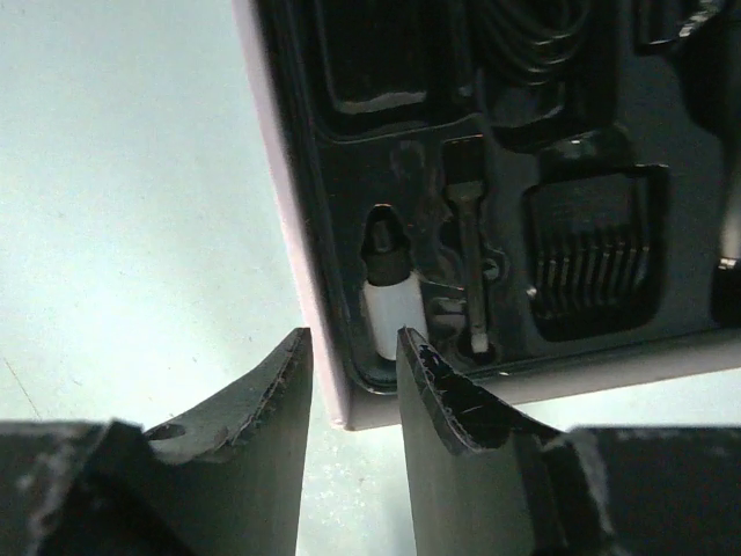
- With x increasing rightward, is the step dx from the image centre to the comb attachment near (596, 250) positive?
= yes
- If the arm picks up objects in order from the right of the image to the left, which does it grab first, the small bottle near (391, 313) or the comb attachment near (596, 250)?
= the comb attachment
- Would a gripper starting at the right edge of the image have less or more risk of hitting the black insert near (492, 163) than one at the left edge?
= more
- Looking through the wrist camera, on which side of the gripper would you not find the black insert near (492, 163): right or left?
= left
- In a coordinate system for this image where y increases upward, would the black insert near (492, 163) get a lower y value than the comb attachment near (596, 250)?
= no
